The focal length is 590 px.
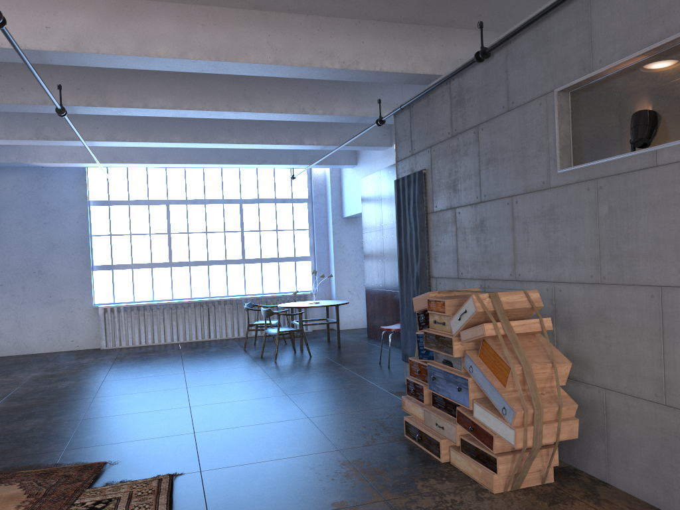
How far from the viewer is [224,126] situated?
9205mm

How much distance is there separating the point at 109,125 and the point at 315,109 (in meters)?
3.30

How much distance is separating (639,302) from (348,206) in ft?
30.9

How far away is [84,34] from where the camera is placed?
5099 mm

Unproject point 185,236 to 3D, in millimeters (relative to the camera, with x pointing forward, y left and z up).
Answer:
(12545, 3829, 664)

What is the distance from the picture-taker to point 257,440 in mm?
5219

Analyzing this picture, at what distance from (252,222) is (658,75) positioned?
10399 mm

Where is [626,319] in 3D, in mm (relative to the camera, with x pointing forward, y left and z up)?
(3689, -1641, -326)

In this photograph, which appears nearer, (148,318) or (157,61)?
(157,61)

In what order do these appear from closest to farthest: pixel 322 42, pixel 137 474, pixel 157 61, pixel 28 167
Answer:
pixel 137 474 < pixel 157 61 < pixel 322 42 < pixel 28 167

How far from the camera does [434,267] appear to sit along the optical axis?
6296 millimetres

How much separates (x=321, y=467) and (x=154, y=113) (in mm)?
4929

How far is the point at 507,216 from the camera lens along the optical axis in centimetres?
491

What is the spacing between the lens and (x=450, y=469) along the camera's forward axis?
14.1 ft

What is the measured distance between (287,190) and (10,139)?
233 inches

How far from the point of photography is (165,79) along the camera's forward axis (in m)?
7.04

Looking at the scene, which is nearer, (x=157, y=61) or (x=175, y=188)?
(x=157, y=61)

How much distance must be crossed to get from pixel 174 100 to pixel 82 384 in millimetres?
4148

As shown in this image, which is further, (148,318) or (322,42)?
(148,318)

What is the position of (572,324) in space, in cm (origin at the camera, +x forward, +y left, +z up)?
(418, -148, -40)

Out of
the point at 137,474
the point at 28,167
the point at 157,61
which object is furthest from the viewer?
the point at 28,167

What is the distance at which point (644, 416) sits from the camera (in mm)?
3584

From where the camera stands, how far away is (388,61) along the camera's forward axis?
6.00m
